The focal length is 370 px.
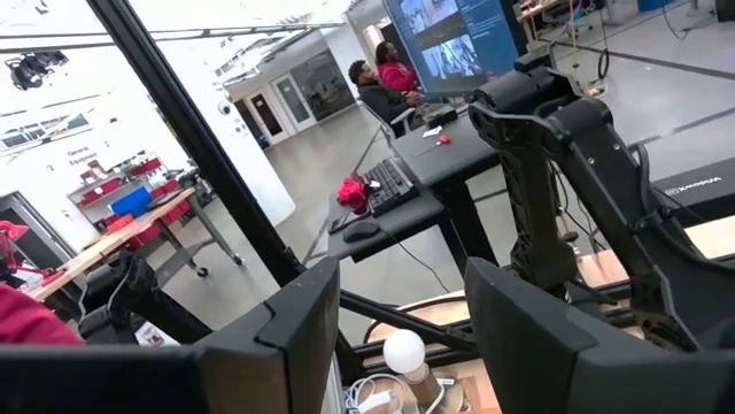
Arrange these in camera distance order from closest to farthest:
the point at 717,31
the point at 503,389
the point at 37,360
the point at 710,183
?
1. the point at 37,360
2. the point at 503,389
3. the point at 710,183
4. the point at 717,31

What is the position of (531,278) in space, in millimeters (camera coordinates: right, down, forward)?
(221, 95, 503)

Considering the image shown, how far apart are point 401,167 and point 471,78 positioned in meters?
0.420

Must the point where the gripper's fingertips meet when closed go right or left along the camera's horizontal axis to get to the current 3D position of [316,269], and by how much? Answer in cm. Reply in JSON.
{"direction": "left", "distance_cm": 2.4}

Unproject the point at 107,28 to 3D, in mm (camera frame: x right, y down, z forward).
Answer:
(-299, -206, 422)

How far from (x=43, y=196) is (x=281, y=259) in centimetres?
500.1

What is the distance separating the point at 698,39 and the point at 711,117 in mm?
1918

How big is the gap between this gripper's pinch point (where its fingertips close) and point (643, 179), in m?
0.274

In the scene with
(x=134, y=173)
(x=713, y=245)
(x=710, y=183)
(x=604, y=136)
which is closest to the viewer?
(x=604, y=136)

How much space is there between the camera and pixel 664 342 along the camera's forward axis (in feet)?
0.946

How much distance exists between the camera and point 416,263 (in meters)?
2.639

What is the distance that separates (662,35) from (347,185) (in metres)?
5.168

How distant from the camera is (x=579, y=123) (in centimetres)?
29.6

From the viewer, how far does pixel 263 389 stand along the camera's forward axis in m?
0.051

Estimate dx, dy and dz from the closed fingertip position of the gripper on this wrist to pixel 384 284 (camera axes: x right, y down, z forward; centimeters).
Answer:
(10.0, 50.7, 247.6)

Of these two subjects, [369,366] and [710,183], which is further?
[710,183]

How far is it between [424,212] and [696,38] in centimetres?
470.6

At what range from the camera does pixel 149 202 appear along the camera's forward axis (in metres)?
3.451

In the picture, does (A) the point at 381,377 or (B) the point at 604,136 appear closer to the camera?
(B) the point at 604,136

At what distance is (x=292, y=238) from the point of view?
12.806ft

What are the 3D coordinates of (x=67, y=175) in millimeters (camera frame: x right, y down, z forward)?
(-3513, -388, 4304)

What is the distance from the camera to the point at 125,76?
4.529m

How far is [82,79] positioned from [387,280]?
4.151 metres

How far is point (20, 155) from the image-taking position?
4000 millimetres

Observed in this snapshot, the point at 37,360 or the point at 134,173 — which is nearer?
the point at 37,360

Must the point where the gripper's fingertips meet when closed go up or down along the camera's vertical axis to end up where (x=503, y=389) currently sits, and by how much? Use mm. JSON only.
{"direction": "down", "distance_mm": 22}

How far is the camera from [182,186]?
11.878 ft
